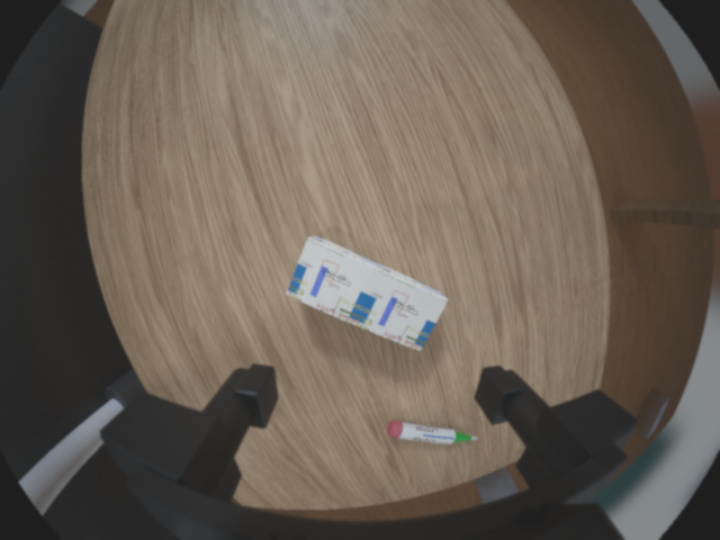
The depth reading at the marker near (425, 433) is 22.4 cm.
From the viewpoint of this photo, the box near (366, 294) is 18.1 cm away.
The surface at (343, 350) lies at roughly 22.4 cm from the camera.
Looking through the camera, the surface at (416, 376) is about 22.8 cm away.
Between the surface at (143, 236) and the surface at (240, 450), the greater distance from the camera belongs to the surface at (240, 450).
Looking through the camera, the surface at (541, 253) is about 20.5 cm away.
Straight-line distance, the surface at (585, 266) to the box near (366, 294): 25.7 cm.
